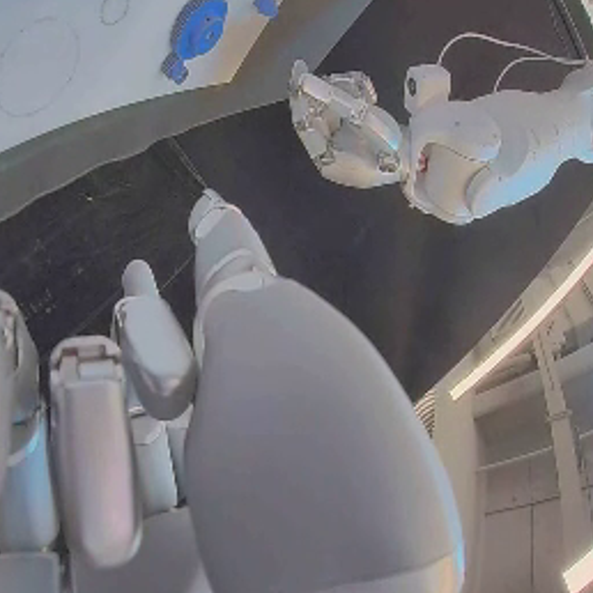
The camera sees the surface at (44,214) at a depth of 0.566 meters.
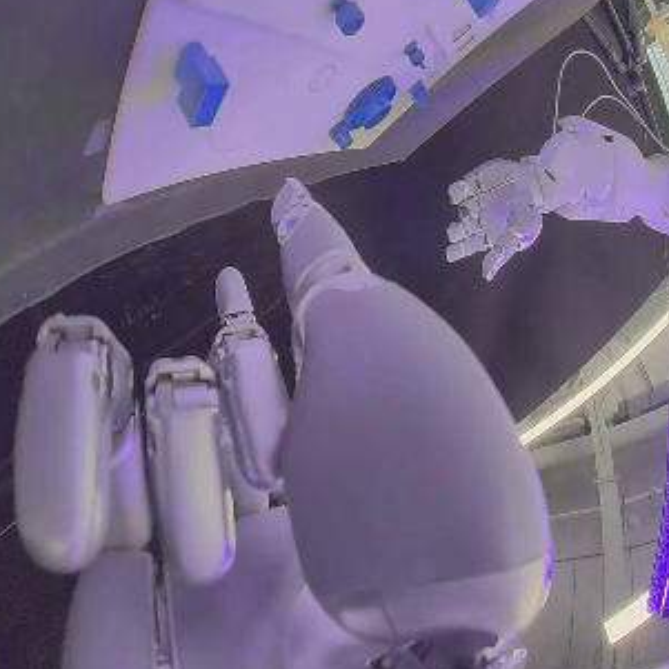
The camera sees the surface at (212,183) at a depth of 0.231 meters.
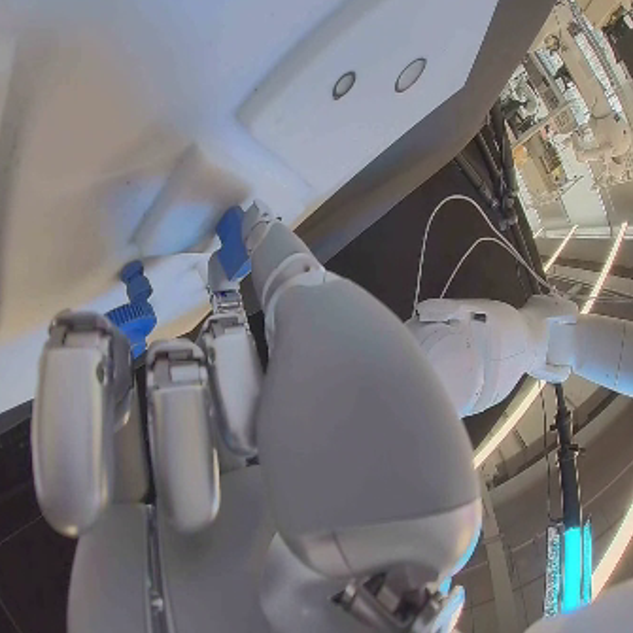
The camera sees the surface at (178,174) at a depth of 0.083 meters.
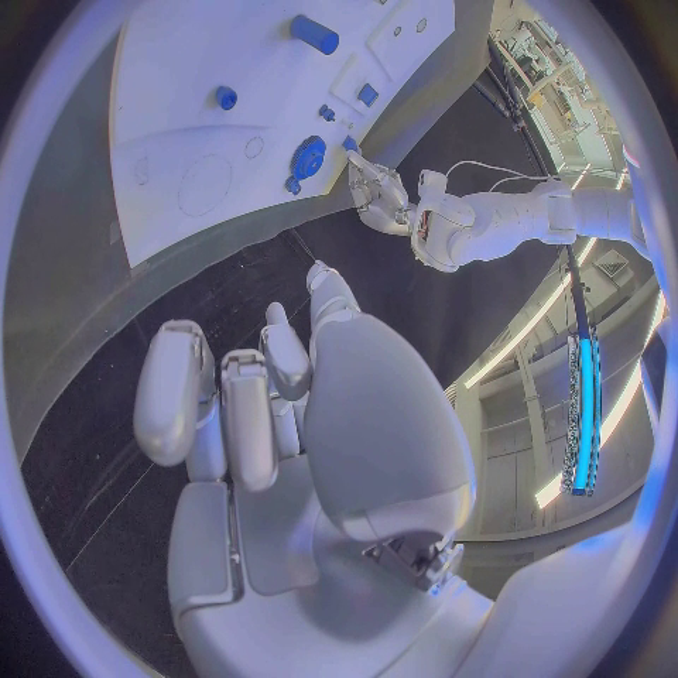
The camera sees the surface at (324,174) at a depth of 0.313 meters.
